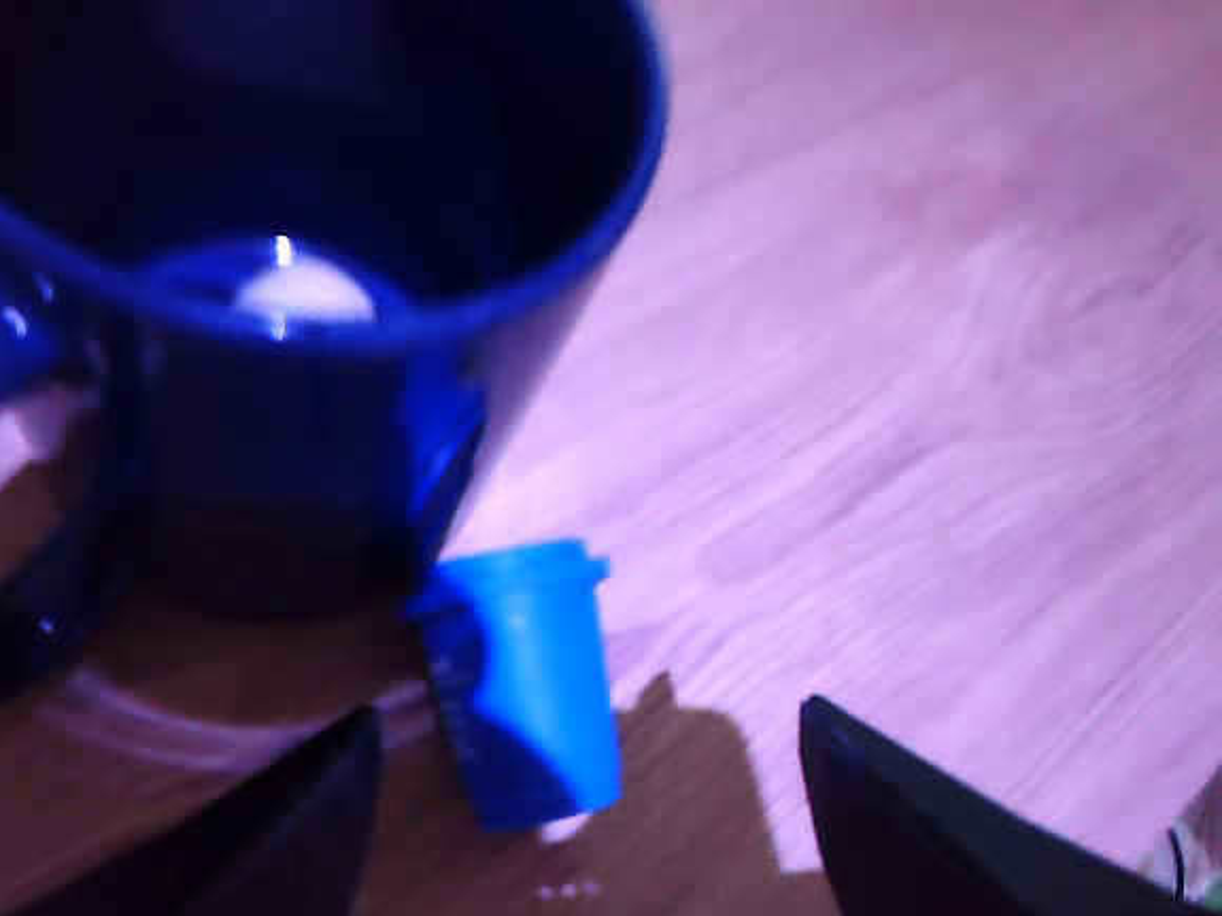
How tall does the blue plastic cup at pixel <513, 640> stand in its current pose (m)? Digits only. 0.034
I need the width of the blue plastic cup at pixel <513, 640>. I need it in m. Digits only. 0.027
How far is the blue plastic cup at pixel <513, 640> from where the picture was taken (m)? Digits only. 0.147
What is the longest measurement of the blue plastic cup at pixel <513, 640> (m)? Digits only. 0.042
